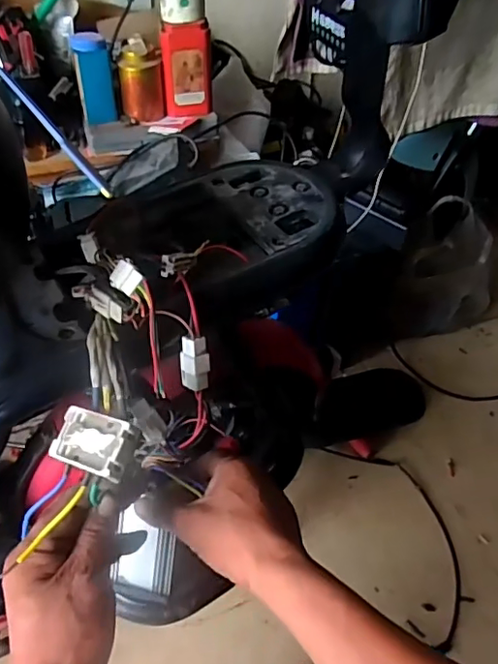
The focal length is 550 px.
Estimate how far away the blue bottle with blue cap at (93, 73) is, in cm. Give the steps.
Endpoints: (85, 31), (104, 123)
Real span ≈ 16.4 cm
Span in pixels = √((104 − 85)² + (123 − 31)²) = 94 px
Depth = focal length × real span ÷ span in pixels = 550 × 16.4 ÷ 94 = 96.0 cm
